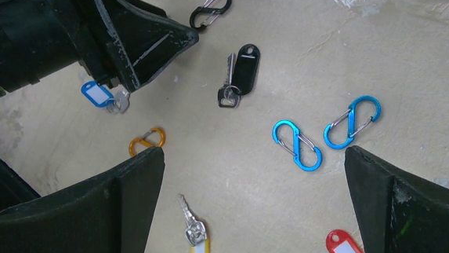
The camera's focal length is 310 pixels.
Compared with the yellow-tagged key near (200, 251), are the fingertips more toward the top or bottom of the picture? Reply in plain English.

The fingertips are nearer the top of the picture than the yellow-tagged key near (200, 251).

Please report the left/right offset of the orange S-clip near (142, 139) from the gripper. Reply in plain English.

Something like 12.5 centimetres left.

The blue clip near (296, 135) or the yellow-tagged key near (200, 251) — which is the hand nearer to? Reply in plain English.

Go with the blue clip.

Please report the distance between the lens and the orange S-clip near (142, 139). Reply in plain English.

Around 34.0 centimetres.

